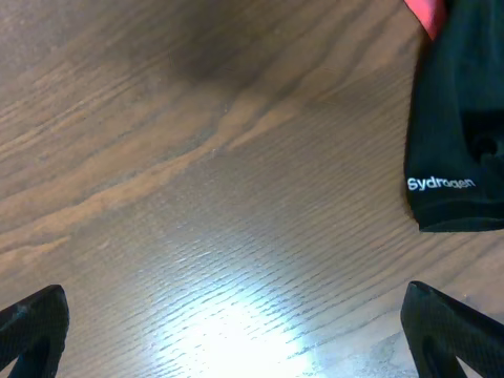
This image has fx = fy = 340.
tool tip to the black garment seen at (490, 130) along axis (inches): 6
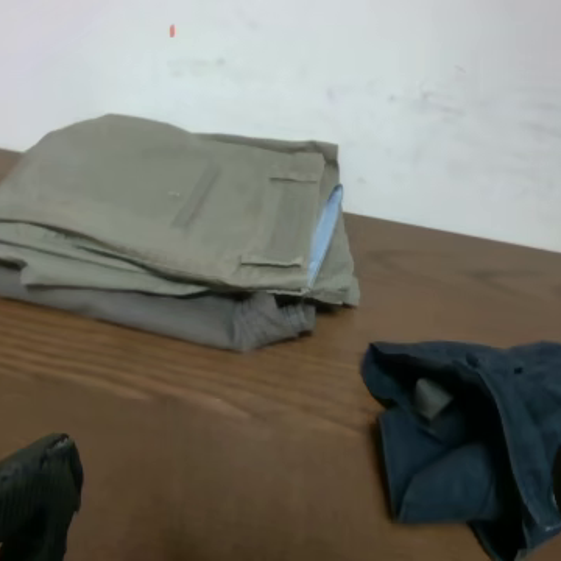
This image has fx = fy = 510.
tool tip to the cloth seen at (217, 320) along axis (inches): 10
